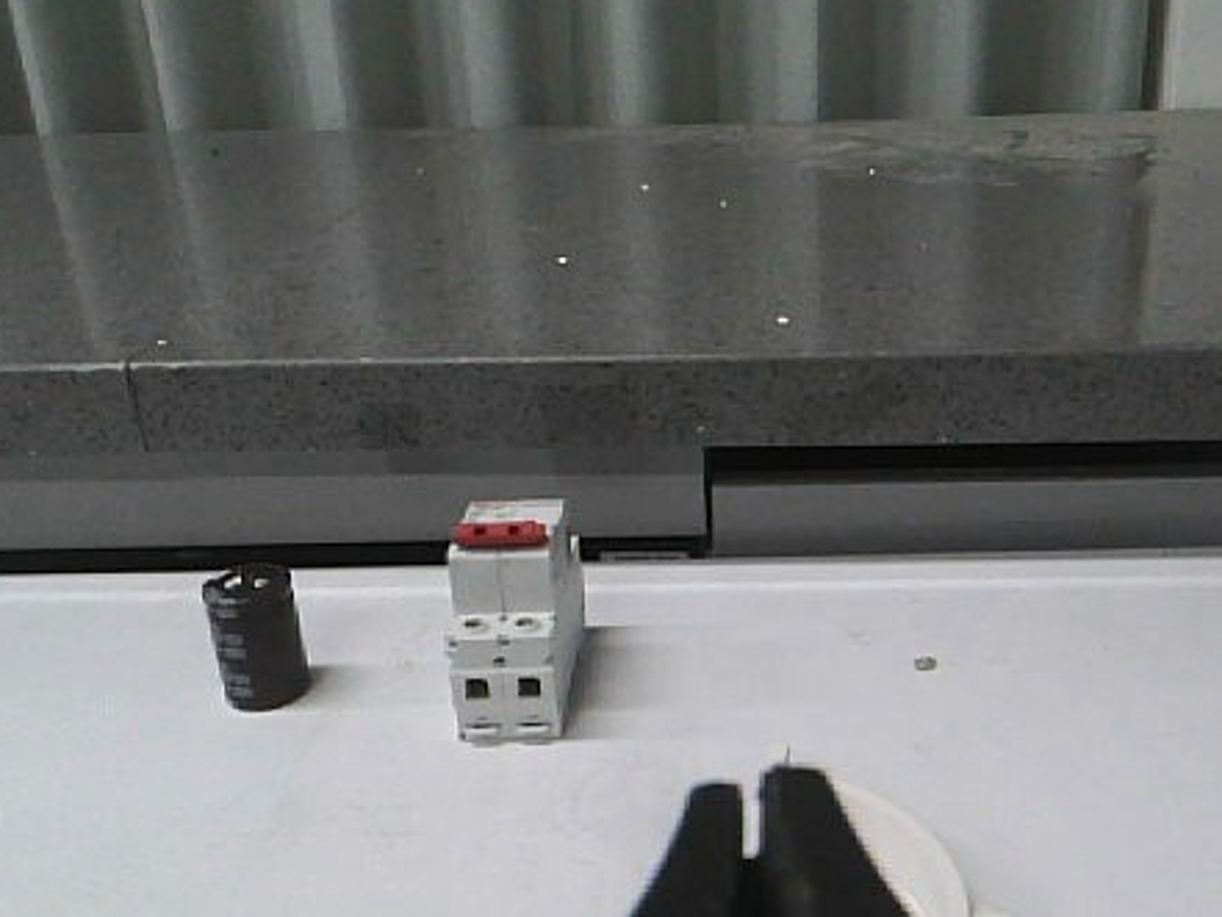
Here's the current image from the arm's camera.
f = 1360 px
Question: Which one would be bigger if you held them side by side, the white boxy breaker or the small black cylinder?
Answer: The white boxy breaker

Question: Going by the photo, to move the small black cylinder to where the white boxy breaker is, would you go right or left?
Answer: Right

